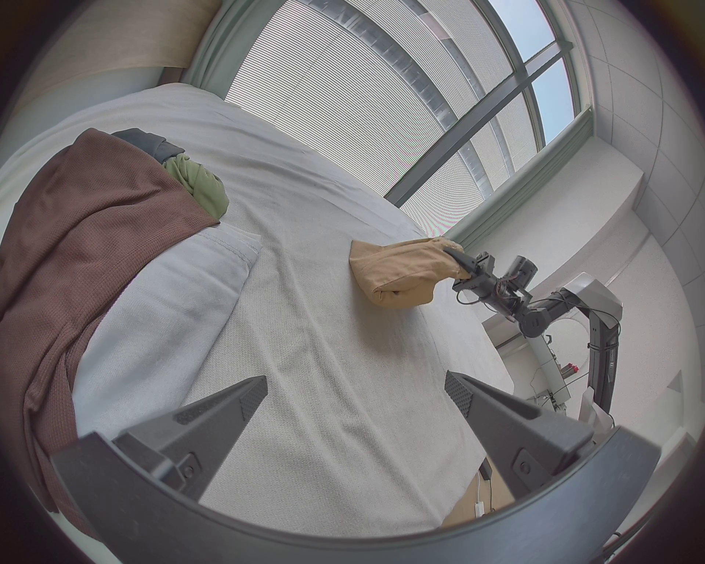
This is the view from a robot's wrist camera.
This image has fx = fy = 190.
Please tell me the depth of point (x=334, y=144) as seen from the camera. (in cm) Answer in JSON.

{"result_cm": 105.3}

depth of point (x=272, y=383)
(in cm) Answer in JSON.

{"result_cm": 17.5}

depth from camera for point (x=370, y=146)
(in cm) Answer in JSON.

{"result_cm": 111.9}

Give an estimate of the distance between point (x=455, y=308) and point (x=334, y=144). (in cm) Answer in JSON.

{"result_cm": 117.9}

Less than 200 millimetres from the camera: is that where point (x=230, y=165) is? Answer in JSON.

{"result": false}

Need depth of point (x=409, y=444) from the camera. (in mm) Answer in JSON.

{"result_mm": 223}

